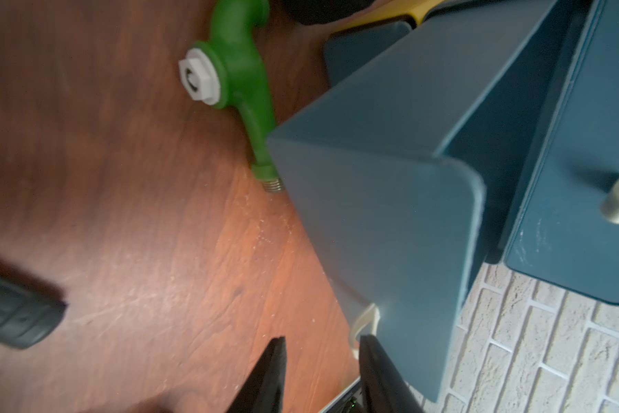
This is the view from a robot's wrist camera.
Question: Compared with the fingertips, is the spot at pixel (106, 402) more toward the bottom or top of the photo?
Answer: Bottom

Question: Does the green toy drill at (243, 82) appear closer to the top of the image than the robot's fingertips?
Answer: Yes

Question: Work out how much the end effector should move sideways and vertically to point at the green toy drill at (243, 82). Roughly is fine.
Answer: Left 44 millimeters, up 90 millimeters

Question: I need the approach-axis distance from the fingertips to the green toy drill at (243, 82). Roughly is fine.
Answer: 76 millimeters

